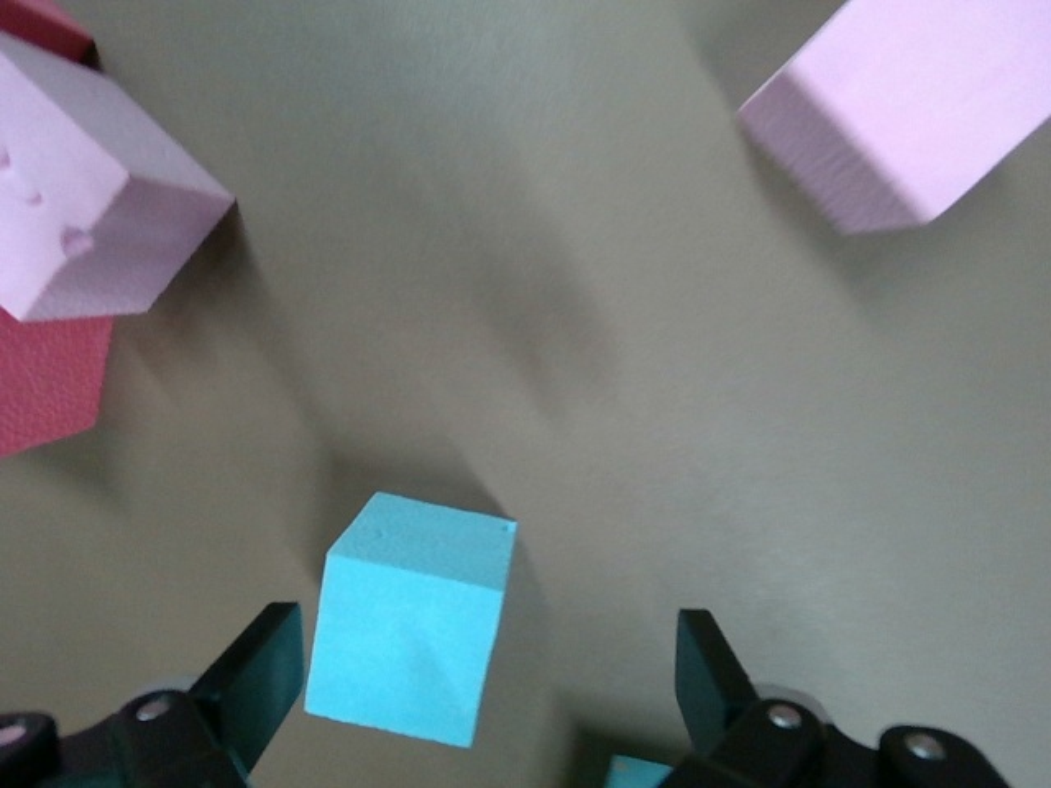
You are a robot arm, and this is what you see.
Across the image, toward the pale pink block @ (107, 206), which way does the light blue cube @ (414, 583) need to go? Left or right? left
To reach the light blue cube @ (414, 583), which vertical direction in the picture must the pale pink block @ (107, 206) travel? down
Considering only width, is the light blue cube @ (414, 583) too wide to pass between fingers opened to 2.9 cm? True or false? true
